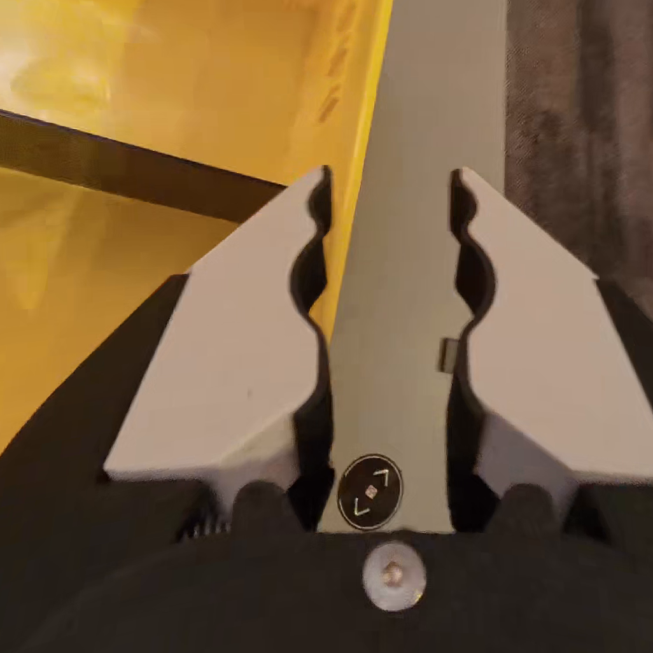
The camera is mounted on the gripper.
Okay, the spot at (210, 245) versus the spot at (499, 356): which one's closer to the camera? the spot at (499, 356)
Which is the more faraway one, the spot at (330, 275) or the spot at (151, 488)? the spot at (330, 275)
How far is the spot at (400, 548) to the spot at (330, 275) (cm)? around 10.9 centimeters
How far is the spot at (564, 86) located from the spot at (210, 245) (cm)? around 123.1 centimeters
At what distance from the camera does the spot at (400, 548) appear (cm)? around 5.7 centimeters
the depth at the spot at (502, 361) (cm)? around 7.7 centimeters
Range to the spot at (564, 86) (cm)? around 113.1 centimeters
